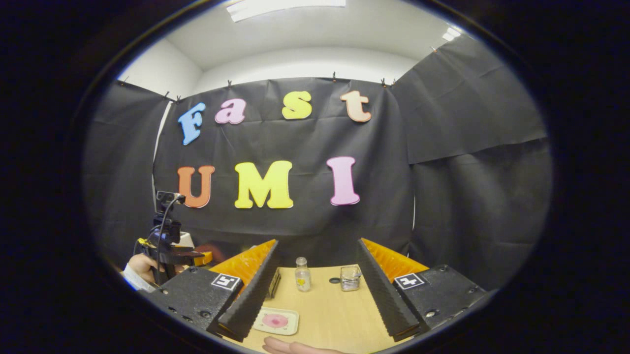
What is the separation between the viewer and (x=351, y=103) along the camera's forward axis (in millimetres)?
976

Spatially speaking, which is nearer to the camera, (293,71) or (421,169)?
(421,169)

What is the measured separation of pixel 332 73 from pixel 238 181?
1249 millimetres

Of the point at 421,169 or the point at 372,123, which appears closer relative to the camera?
the point at 421,169

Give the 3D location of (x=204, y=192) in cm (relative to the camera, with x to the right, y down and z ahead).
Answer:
(-70.4, 8.9, 81.7)

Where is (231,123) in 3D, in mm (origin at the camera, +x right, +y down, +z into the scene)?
(-579, -443, 901)

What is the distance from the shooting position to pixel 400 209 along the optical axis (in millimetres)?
862

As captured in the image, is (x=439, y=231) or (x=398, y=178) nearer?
(x=439, y=231)

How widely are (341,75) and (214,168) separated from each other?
1292 mm

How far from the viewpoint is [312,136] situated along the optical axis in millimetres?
946

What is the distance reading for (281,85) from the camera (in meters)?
0.977

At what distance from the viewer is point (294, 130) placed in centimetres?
93.9

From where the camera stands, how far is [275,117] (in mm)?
946

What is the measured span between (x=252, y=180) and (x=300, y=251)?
558mm

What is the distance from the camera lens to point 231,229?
0.803 m

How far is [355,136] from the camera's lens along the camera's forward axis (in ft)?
3.120

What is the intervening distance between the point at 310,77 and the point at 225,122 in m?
0.749
